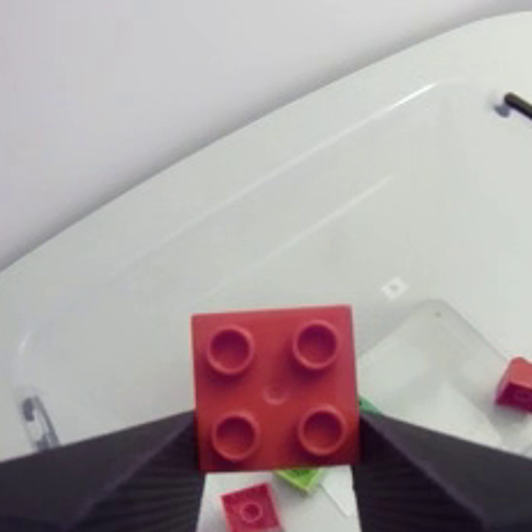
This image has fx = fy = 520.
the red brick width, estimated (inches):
1.3
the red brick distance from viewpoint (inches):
4.0
